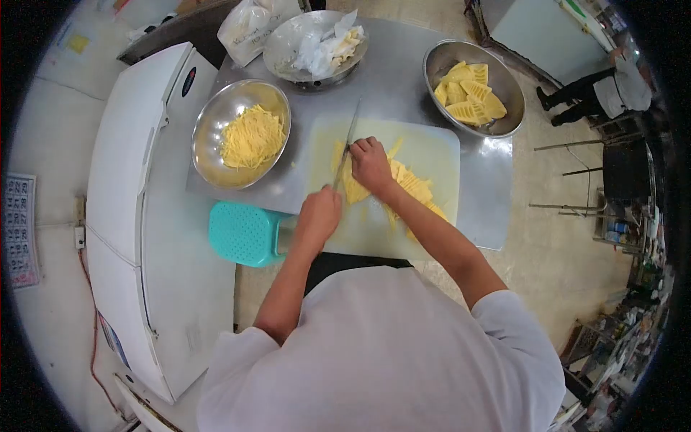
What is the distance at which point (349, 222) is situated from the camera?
0.511m

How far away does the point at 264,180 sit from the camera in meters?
0.609

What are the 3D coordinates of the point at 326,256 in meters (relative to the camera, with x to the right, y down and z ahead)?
(-0.042, 0.094, 0.496)

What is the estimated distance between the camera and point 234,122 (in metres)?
0.530

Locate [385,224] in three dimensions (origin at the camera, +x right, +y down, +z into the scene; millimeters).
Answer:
(93, 21, 503)

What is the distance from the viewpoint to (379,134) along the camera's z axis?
517mm

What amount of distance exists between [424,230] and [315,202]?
0.206m

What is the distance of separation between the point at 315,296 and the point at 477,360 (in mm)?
326

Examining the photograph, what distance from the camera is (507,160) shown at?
1.758 ft

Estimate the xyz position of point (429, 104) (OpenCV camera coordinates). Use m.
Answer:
(0.251, -0.333, 0.568)

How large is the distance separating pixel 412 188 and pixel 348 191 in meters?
0.152

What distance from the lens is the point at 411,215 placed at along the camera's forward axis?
1.372ft

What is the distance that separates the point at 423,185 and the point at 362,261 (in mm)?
232

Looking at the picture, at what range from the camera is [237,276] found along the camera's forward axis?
1.411 m

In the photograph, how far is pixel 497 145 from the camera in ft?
1.751

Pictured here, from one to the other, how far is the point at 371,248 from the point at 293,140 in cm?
35.5

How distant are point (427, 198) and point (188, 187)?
74.9 centimetres

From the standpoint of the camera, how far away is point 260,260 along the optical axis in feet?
2.840
